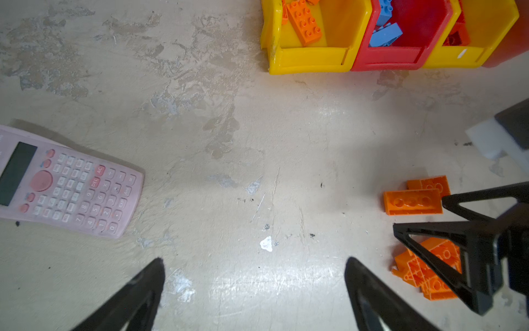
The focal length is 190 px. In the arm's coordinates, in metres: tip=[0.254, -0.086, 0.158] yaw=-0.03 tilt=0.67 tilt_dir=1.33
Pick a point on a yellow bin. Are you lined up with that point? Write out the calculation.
Yellow bin: pixel (342, 16)
Where the gripper would land if it went straight down: (234, 224)
Offset right in the image ≈ 0.143 m
Offset up in the image ≈ 0.258 m
Image right, in the arm's axes = (cos(yaw), sin(yaw)) = (cos(-0.03), sin(-0.03)) = (1.000, -0.030)
Image up, in the arm's axes = (-sin(yaw), cos(yaw)) = (0.030, 1.000)
Move = offset right × image right + offset up × image up = 0.143 × (1.000, -0.030) + 0.258 × (0.030, 1.000) = (0.151, 0.254) m
Target = tip + move = (0.254, -0.086) + (0.151, 0.254) = (0.405, 0.168) m
Length of the move = √(0.151² + 0.254²) = 0.295 m
Lined up (within 0.02 m)? 0.295 ≥ 0.02, so no
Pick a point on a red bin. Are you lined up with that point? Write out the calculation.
Red bin: pixel (421, 17)
Where the gripper would land if it went straight down: (234, 224)
Offset right in the image ≈ 0.263 m
Offset up in the image ≈ 0.266 m
Image right, in the arm's axes = (cos(yaw), sin(yaw)) = (cos(-0.03), sin(-0.03)) = (1.000, -0.030)
Image up, in the arm's axes = (-sin(yaw), cos(yaw)) = (0.030, 1.000)
Move = offset right × image right + offset up × image up = 0.263 × (1.000, -0.030) + 0.266 × (0.030, 1.000) = (0.271, 0.258) m
Target = tip + move = (0.254, -0.086) + (0.271, 0.258) = (0.525, 0.172) m
Length of the move = √(0.271² + 0.258²) = 0.374 m
Lined up (within 0.02 m)? 0.374 ≥ 0.02, so no
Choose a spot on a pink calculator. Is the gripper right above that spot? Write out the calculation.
Pink calculator: pixel (65, 189)
Where the gripper would land if it went straight down: (234, 224)
Offset right in the image ≈ -0.184 m
Offset up in the image ≈ 0.041 m
Image right, in the arm's axes = (cos(yaw), sin(yaw)) = (cos(-0.03), sin(-0.03)) = (1.000, -0.030)
Image up, in the arm's axes = (-sin(yaw), cos(yaw)) = (0.030, 1.000)
Move = offset right × image right + offset up × image up = -0.184 × (1.000, -0.030) + 0.041 × (0.030, 1.000) = (-0.183, 0.047) m
Target = tip + move = (0.254, -0.086) + (-0.183, 0.047) = (0.071, -0.039) m
Length of the move = √((-0.183)² + 0.047²) = 0.189 m
Lined up (within 0.02 m)? 0.189 ≥ 0.02, so no
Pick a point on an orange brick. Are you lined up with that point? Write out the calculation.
Orange brick: pixel (307, 30)
Where the gripper would land if it went straight down: (234, 224)
Offset right in the image ≈ 0.105 m
Offset up in the image ≈ 0.259 m
Image right, in the arm's axes = (cos(yaw), sin(yaw)) = (cos(-0.03), sin(-0.03)) = (1.000, -0.030)
Image up, in the arm's axes = (-sin(yaw), cos(yaw)) = (0.030, 1.000)
Move = offset right × image right + offset up × image up = 0.105 × (1.000, -0.030) + 0.259 × (0.030, 1.000) = (0.113, 0.256) m
Target = tip + move = (0.254, -0.086) + (0.113, 0.256) = (0.367, 0.170) m
Length of the move = √(0.113² + 0.256²) = 0.280 m
Lined up (within 0.02 m)? 0.280 ≥ 0.02, so no
